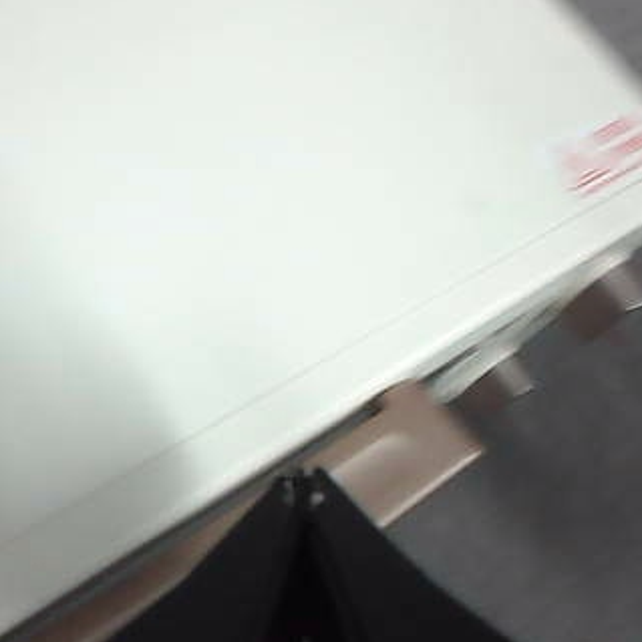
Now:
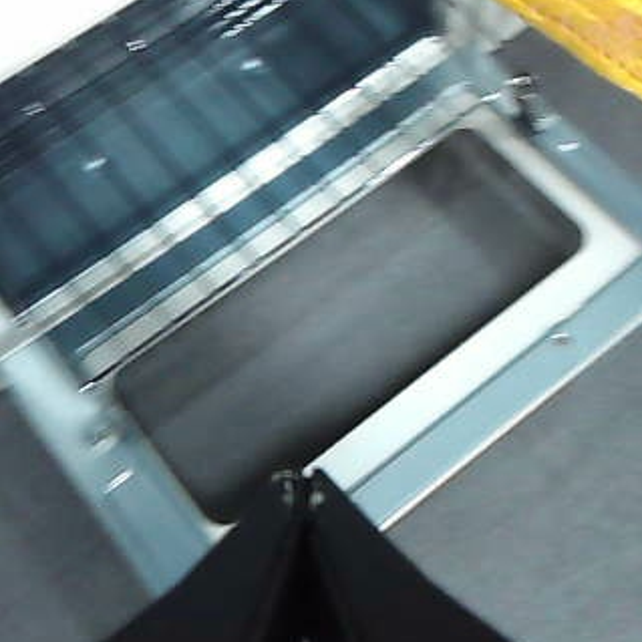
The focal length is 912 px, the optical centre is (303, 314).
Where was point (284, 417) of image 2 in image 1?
out of view
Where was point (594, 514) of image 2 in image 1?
out of view
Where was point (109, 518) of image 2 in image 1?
out of view
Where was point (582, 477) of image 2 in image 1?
out of view
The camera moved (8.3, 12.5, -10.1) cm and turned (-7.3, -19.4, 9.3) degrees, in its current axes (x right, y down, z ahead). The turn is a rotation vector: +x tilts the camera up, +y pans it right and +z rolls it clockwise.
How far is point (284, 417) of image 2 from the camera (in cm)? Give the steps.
Match in image 1: out of view, so can't triangulate
Depth by eye ~ 44.5 cm
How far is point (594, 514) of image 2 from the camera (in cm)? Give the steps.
Match in image 1: out of view, so can't triangulate
Depth by eye ~ 41.8 cm
